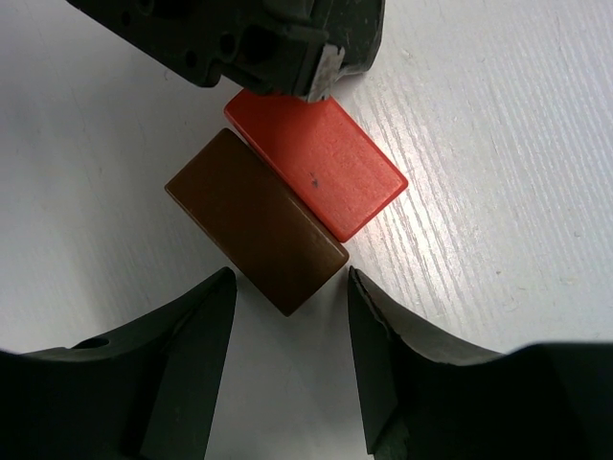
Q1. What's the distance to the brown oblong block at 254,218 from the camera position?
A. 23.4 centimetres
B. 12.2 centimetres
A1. B

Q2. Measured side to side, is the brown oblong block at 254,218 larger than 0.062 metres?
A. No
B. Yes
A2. A

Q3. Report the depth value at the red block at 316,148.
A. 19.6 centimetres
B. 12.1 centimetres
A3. B

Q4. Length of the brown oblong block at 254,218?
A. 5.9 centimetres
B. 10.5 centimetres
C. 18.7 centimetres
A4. A

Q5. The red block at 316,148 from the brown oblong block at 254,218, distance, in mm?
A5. 30 millimetres

